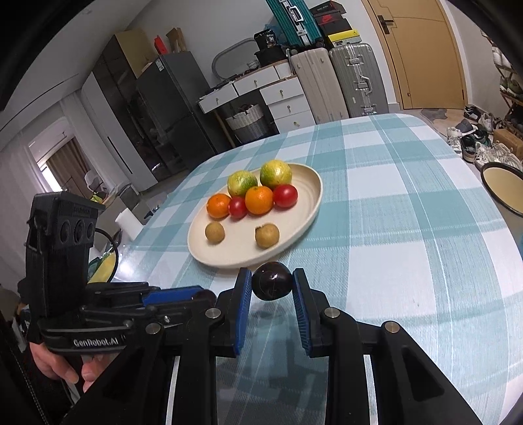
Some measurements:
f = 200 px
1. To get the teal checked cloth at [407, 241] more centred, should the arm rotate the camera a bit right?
yes
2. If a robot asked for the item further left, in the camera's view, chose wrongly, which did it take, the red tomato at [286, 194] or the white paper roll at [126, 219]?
the red tomato
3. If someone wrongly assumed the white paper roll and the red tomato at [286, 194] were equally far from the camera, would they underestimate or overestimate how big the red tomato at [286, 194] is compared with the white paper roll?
overestimate
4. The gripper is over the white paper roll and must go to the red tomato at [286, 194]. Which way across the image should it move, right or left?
right
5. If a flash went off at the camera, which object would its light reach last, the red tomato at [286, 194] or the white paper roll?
the white paper roll
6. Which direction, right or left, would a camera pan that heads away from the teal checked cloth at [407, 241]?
left
